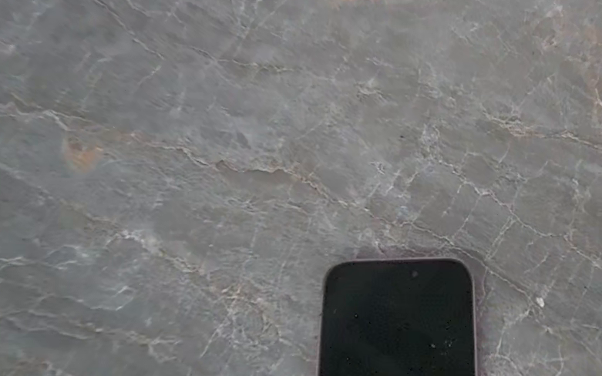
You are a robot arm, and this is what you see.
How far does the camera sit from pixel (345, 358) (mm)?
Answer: ~239 mm.
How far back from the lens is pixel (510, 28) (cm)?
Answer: ~29.4 cm.
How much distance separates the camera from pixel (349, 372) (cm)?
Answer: ~23.6 cm.
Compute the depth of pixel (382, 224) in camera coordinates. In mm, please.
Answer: ~267 mm.
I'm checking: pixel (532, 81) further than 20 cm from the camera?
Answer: Yes.
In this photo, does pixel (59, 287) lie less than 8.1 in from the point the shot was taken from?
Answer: No.
